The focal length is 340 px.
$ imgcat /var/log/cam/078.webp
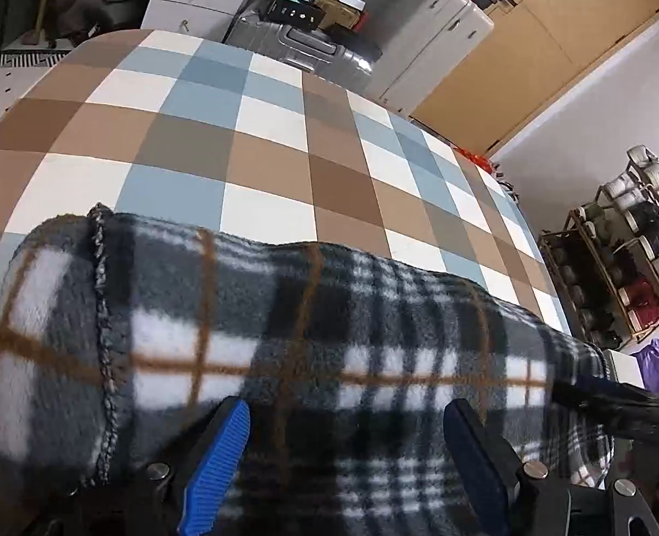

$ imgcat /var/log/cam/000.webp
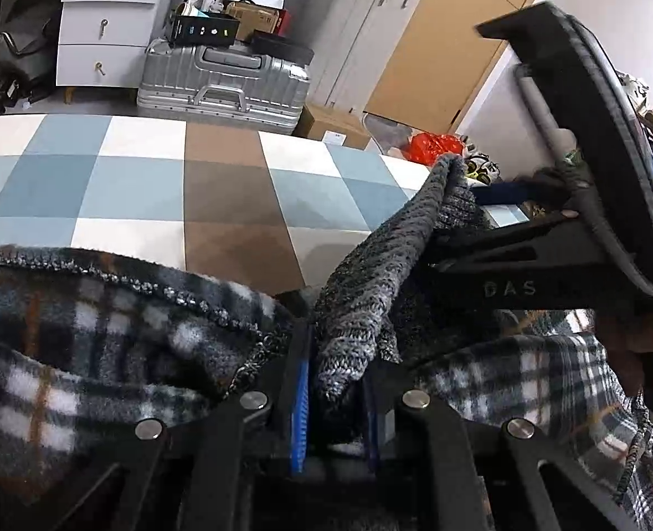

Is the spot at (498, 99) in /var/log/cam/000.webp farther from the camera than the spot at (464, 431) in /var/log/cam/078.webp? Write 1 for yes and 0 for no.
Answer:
1
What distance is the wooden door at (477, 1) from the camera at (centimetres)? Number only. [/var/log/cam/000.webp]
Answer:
128.9
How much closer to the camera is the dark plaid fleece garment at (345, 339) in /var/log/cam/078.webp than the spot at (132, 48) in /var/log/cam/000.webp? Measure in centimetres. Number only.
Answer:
65.5
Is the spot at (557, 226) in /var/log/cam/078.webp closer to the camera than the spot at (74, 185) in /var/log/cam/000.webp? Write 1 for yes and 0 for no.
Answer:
0
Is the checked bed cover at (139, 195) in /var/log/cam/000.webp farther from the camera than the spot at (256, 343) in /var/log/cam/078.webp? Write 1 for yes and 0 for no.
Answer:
1
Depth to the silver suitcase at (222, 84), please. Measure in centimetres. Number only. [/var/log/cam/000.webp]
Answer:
75.9
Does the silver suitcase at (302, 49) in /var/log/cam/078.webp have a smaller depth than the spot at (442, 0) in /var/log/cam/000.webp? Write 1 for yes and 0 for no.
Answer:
1
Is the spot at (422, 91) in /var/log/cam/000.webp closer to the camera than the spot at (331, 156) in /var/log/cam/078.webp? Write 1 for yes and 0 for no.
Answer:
0
